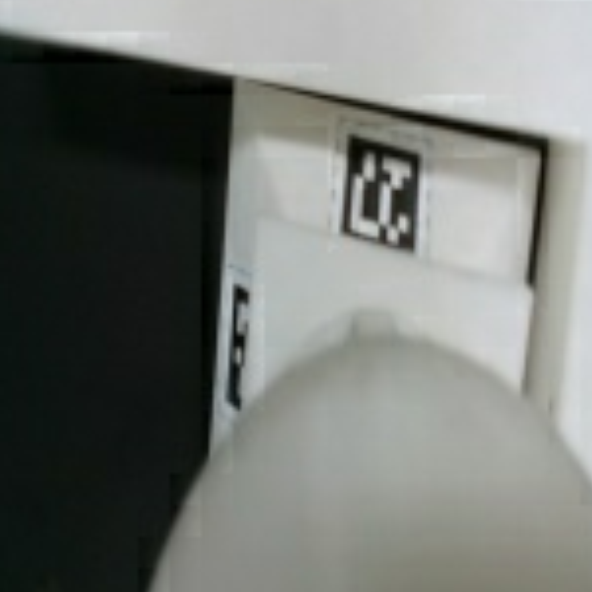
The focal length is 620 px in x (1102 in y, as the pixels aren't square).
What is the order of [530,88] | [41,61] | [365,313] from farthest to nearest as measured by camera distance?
[41,61], [530,88], [365,313]

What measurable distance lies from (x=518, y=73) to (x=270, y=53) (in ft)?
0.20

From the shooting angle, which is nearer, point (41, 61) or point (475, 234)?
point (475, 234)

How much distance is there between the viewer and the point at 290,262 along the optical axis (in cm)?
12.3

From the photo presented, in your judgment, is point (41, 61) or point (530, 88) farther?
point (41, 61)

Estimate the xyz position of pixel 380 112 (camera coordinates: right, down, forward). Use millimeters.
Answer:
(23, -28, 168)

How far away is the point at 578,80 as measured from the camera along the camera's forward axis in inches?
5.82

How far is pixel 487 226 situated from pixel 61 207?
0.12 meters

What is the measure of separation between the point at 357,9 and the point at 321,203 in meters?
0.03

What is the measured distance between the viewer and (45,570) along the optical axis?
0.664ft

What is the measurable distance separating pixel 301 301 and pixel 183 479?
0.09 meters

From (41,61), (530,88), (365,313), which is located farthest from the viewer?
(41,61)

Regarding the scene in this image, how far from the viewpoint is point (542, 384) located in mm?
158

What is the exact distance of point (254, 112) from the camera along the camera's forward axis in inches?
6.79

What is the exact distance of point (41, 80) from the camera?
18.9 cm

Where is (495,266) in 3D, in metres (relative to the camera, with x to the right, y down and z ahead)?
(0.052, -0.004, 0.164)

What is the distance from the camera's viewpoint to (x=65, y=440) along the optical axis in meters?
0.20

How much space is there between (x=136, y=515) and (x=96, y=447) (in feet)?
0.06

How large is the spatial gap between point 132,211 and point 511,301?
0.383ft

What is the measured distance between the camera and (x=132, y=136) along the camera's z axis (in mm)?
188

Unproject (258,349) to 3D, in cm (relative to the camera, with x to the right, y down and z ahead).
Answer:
(-0.8, 0.6, 12.5)

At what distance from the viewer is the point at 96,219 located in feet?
0.63

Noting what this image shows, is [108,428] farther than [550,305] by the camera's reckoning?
Yes
